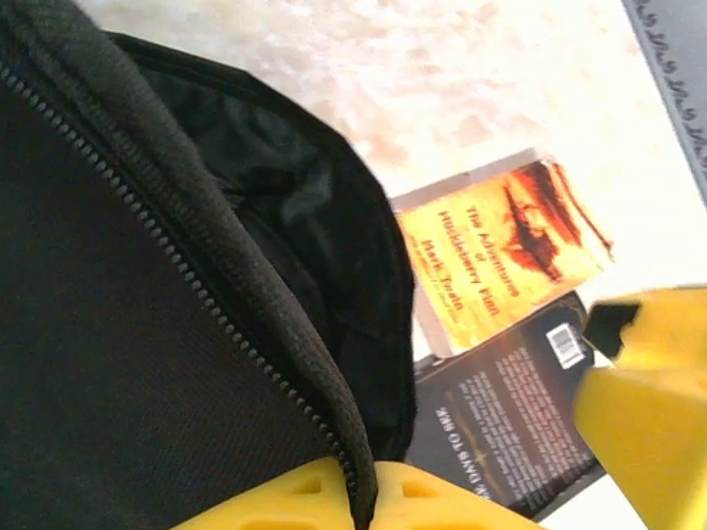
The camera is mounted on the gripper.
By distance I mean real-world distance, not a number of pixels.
| line length the point at [173, 493] to the point at [552, 13] | 21 inches |
| the point at [661, 58] to the point at [631, 408] dist | 27 inches |
| lens-to-point at [148, 335] distance | 12 inches |
